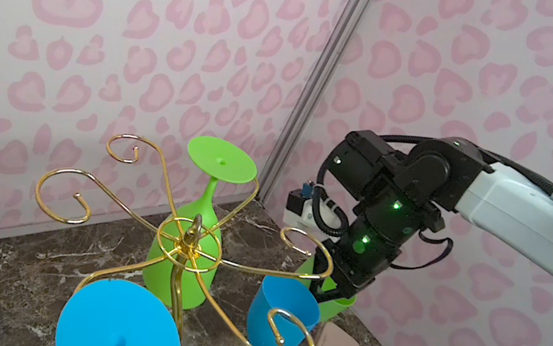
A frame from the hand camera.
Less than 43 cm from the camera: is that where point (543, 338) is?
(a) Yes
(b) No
(b) No
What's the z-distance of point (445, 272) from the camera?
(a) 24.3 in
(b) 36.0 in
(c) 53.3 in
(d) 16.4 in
(b) 36.0 in
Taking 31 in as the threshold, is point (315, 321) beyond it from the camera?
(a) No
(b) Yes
(a) No
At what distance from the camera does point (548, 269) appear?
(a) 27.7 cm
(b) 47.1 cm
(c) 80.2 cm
(b) 47.1 cm
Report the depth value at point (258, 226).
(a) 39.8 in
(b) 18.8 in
(a) 39.8 in
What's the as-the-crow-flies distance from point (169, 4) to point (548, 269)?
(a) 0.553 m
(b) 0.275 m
(a) 0.553 m
